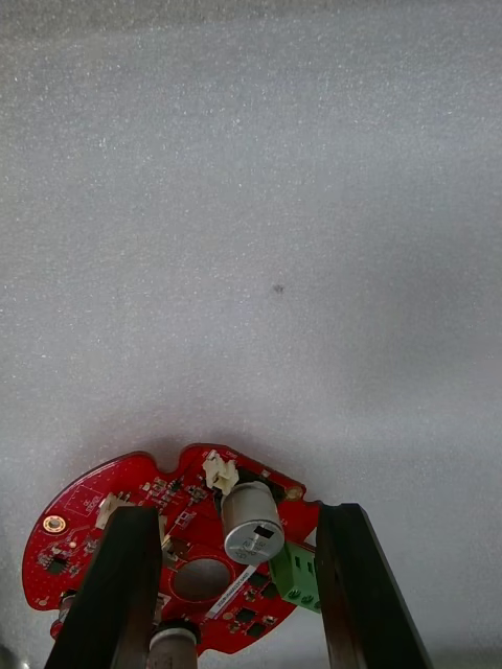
How far from the camera would you say the round red circuit board @ column 177, row 523 is, in inches? Leave out the unit.
Answer:
4.8
Tell me the distance from the viewpoint to the surface at column 207, row 132. In inches, please. Leave out the unit.
Answer:
4.2
Seen from the camera, which is farther off, the surface at column 284, row 208 or the surface at column 449, row 616?
Answer:
surface at column 449, row 616
